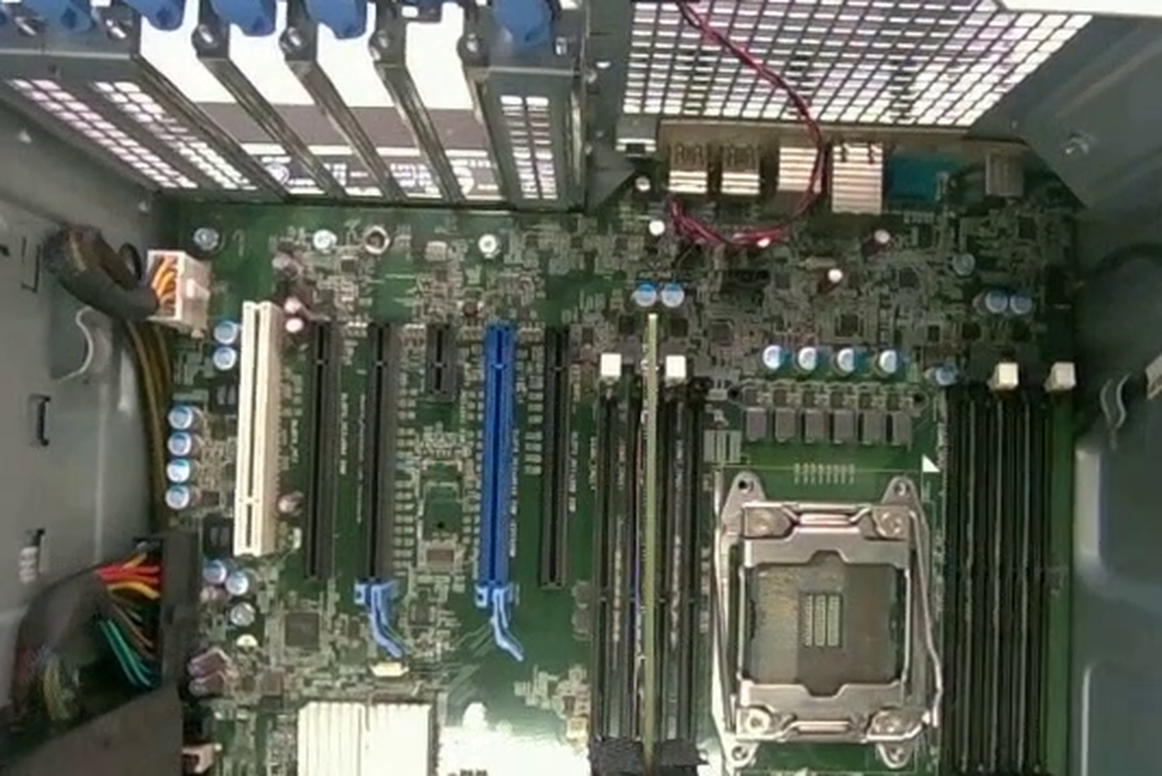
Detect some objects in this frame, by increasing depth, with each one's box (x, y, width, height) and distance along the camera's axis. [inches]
multicolored wire bundle: [30, 648, 48, 76], 9.0 in
black cable: [11, 567, 100, 144], 9.2 in
black cable: [41, 226, 118, 96], 9.4 in
multicolored wire bundle: [96, 552, 65, 137], 10.4 in
red cable: [96, 565, 65, 20], 10.7 in
multicolored wire bundle: [148, 259, 30, 50], 10.7 in
multicolored wire bundle: [122, 322, 50, 206], 11.4 in
red cable: [667, 4, 158, 244], 11.7 in
silver CPU socket: [712, 472, 228, 295], 11.9 in

